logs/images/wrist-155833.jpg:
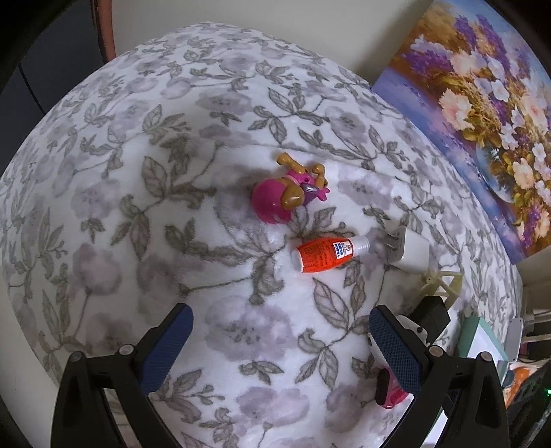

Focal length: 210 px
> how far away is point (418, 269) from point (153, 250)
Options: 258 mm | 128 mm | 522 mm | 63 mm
258 mm
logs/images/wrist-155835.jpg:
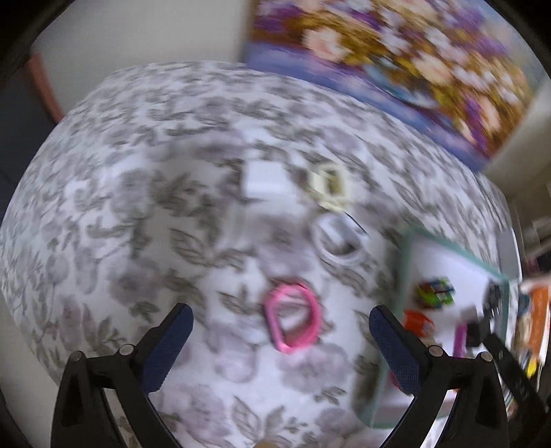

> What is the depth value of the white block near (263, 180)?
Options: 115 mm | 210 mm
210 mm
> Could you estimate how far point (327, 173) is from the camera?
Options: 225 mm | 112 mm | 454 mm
225 mm
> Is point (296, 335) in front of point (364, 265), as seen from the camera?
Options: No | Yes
Yes
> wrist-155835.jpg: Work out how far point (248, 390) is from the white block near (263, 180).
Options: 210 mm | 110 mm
210 mm
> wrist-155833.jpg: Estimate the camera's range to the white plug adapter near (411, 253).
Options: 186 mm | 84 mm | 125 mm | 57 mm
186 mm
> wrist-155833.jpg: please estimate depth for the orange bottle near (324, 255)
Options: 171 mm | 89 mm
171 mm
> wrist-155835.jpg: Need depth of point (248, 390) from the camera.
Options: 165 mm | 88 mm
165 mm
